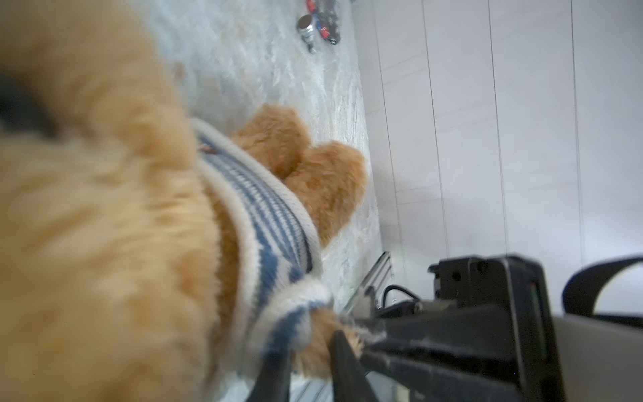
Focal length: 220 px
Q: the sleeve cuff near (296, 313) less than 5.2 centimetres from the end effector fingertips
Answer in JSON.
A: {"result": true}
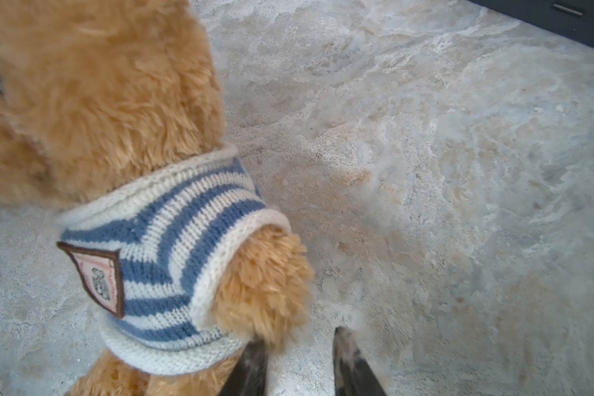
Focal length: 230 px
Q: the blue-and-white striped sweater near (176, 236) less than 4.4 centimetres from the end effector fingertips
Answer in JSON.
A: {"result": false}
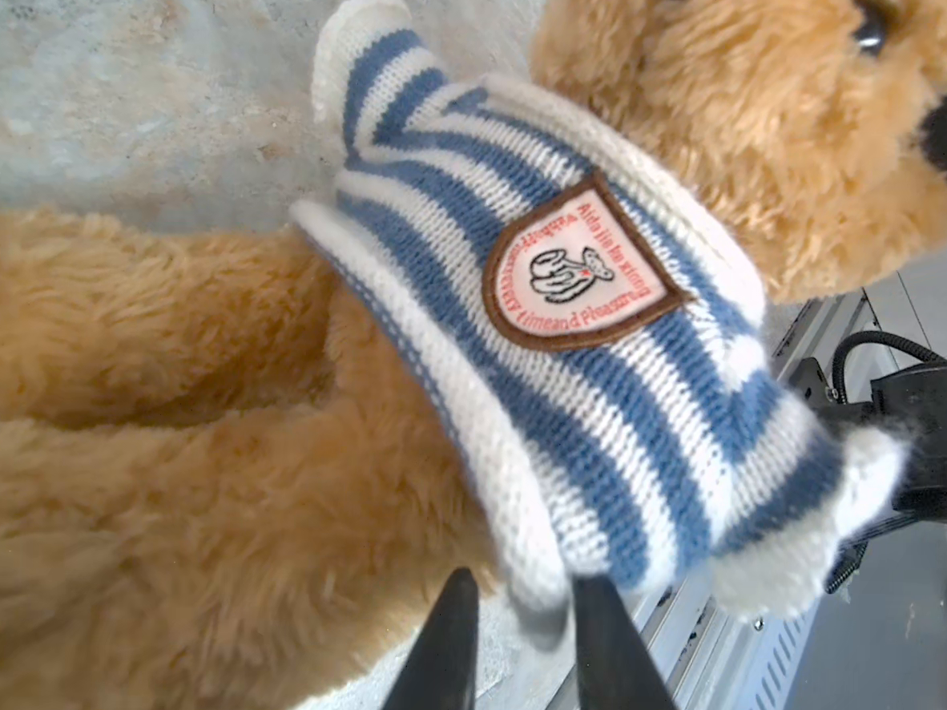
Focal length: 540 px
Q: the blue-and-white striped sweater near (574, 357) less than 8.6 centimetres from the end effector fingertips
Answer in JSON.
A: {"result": true}
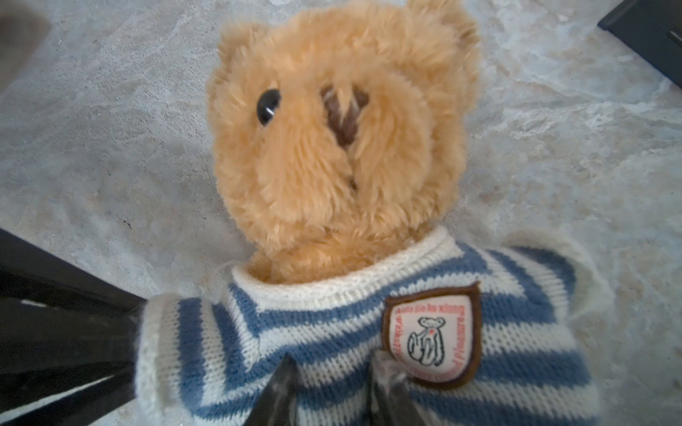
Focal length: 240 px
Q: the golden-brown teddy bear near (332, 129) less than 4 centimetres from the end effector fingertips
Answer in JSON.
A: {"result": false}
